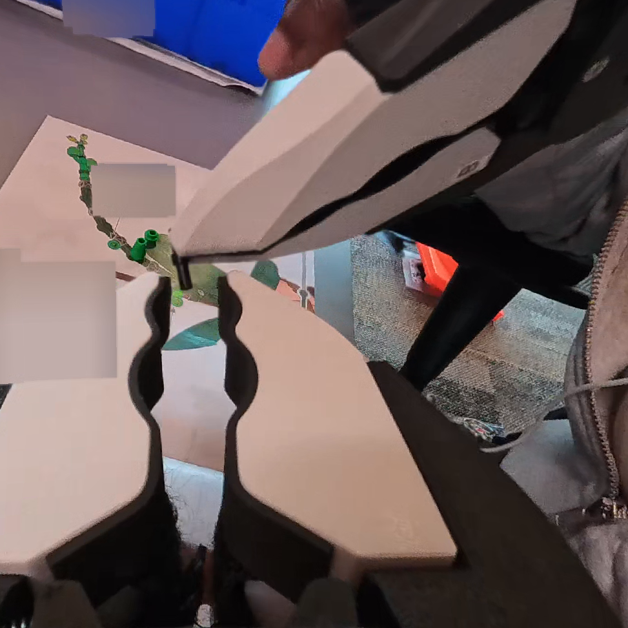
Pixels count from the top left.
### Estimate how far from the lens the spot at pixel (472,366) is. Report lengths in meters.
1.459

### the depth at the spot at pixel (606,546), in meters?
0.247

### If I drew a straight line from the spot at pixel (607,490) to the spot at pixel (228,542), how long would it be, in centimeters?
23.4

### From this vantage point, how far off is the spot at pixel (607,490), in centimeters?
26.5

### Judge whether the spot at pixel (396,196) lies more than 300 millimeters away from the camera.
Nope.

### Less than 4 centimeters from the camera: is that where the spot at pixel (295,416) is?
Nope.

